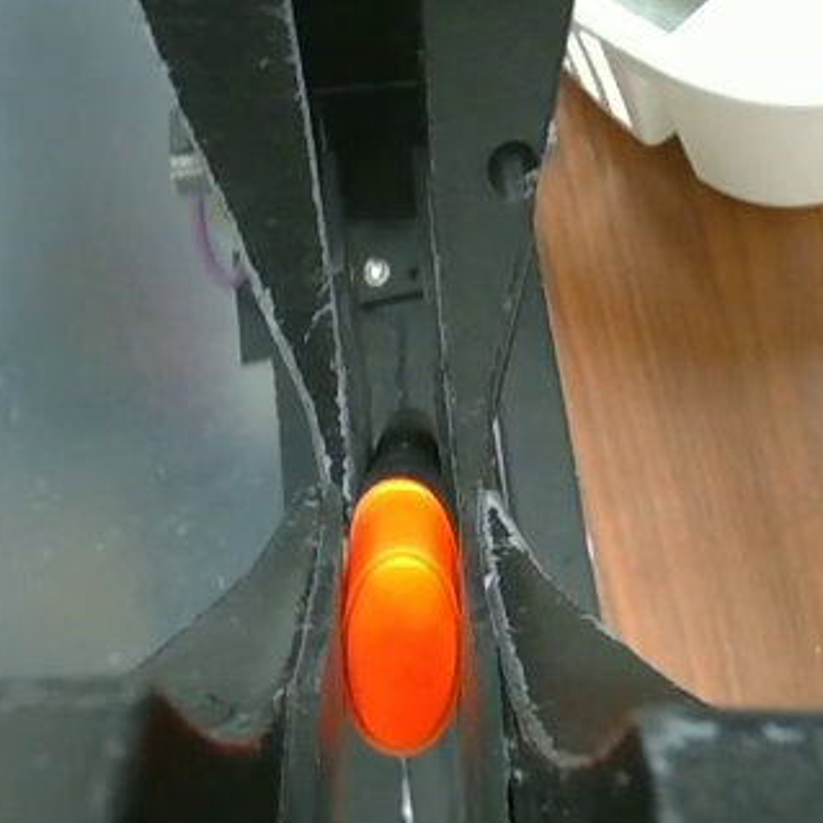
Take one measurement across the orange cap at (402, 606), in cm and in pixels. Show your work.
Actual size ≈ 3.8 cm
Edge pixels: (402, 478), (402, 754)
Apparent size = 754 − 478 = 276 px
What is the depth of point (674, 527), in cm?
45.8
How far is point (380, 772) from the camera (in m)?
0.464
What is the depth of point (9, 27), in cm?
65.8
